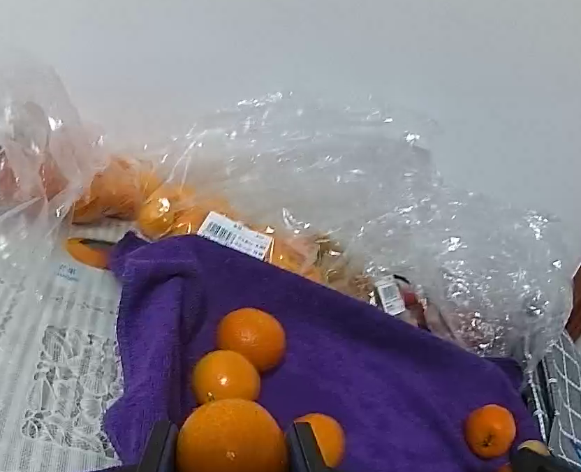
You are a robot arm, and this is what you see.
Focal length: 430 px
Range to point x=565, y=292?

0.403 m

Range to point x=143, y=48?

0.367 m

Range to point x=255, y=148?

0.384 m

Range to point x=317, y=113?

0.377 m

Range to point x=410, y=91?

0.457 m

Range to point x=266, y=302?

0.301 m

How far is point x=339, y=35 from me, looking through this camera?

0.412 m

